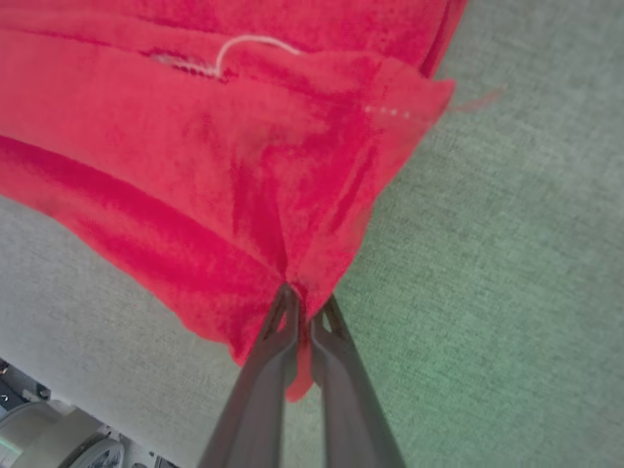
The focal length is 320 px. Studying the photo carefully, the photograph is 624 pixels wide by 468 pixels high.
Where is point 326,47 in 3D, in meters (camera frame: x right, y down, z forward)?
(0.004, -0.049, 0.083)

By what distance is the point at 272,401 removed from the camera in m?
0.060

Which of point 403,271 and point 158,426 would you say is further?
point 158,426

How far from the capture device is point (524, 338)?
0.099 metres

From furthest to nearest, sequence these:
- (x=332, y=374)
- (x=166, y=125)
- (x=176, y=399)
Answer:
(x=176, y=399)
(x=166, y=125)
(x=332, y=374)

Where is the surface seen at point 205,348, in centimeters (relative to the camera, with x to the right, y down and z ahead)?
(-4.1, 4.4, 12.2)

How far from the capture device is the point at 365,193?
0.087 metres

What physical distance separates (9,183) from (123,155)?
55 mm

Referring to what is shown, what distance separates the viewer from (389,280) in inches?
4.03

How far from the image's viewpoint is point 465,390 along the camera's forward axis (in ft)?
0.348

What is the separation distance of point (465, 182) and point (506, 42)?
0.124ft

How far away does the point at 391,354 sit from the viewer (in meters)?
0.108

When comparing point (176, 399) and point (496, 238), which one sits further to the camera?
point (176, 399)

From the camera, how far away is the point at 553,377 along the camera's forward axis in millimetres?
100

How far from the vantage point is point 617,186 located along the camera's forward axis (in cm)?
8.7

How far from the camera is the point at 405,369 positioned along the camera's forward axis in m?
0.109

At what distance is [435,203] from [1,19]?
154 mm

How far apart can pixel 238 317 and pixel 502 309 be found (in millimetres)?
82

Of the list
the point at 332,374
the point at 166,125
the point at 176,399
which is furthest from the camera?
the point at 176,399

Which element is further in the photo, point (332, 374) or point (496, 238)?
point (496, 238)

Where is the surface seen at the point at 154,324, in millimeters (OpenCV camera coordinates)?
(-63, 36, 124)

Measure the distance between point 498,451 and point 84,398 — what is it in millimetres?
177

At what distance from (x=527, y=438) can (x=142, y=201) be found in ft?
0.493
